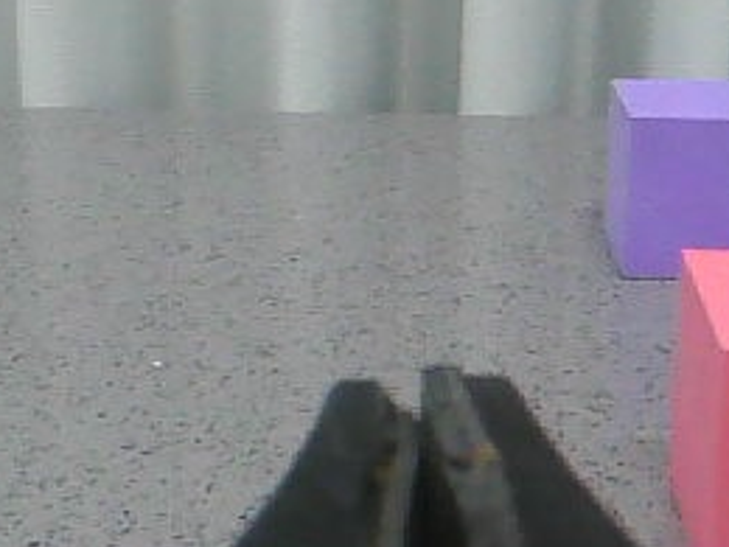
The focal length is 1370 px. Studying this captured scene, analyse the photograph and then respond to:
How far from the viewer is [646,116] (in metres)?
0.471

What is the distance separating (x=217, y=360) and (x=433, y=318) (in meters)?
0.075

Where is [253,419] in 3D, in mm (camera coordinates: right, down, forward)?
(-31, 40, 391)

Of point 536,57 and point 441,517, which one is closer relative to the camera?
point 441,517

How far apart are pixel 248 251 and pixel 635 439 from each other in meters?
0.192

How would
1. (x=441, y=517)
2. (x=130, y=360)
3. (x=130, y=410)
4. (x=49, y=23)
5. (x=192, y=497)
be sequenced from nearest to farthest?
(x=441, y=517)
(x=192, y=497)
(x=130, y=410)
(x=130, y=360)
(x=49, y=23)

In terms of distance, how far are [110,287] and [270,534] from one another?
1.311 ft

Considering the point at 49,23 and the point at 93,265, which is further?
the point at 49,23

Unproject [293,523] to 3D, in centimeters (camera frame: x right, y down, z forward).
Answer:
(-0.5, 1.7, 9.5)

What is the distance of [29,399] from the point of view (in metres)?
0.403

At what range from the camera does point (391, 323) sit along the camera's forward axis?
0.454 metres

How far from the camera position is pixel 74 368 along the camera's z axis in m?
0.423

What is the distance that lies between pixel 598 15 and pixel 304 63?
16.1 centimetres

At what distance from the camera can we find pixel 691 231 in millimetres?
485

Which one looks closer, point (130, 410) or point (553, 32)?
point (130, 410)

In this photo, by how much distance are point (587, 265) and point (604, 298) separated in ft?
0.103

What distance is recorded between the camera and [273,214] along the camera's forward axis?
1.838 feet

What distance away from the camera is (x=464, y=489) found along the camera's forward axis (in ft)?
0.328

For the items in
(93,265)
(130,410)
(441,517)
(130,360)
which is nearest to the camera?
(441,517)

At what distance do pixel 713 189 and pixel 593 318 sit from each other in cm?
6.7

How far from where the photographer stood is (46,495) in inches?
13.88

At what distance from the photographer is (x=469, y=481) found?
0.328 ft

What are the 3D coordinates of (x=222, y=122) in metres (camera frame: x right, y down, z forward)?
(-0.073, -0.078, 0.702)
